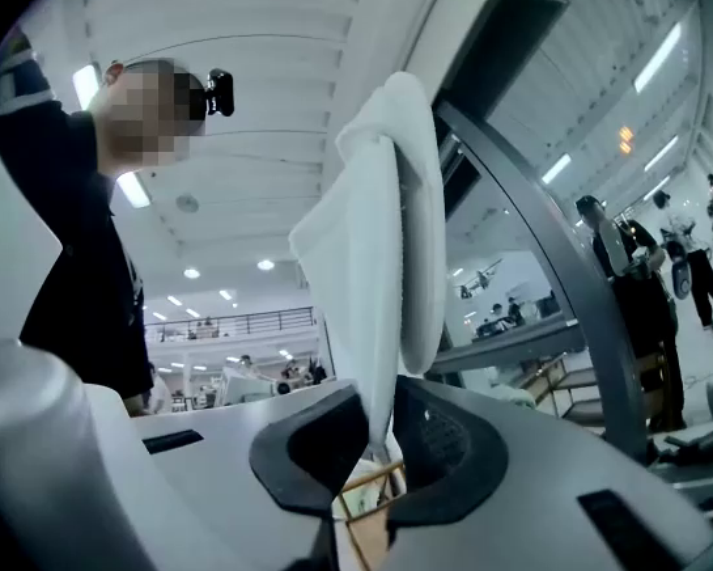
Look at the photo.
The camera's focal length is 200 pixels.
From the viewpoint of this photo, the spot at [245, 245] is 2.32 m away.
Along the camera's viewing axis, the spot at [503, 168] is 0.46 m out.
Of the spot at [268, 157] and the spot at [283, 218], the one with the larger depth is the spot at [283, 218].
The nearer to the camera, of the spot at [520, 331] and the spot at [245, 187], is the spot at [520, 331].
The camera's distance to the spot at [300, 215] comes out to 2.23 m.
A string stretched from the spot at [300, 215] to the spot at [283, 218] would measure 0.20 m.
